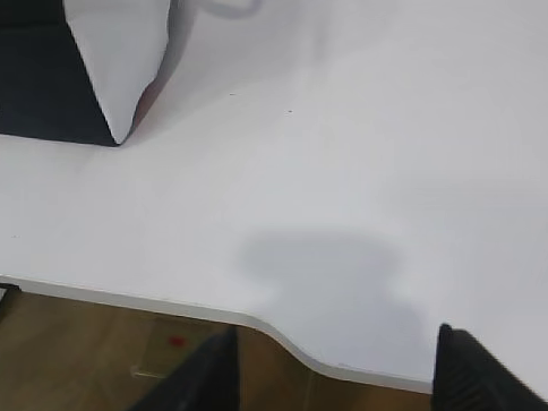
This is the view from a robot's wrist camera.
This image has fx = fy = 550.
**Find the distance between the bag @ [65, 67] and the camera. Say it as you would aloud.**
Three hundred forty-four millimetres.

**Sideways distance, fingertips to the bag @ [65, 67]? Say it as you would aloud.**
Left by one hundred sixty-one millimetres.

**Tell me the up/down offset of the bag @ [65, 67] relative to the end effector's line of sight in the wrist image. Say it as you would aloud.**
Up by thirty-four millimetres.

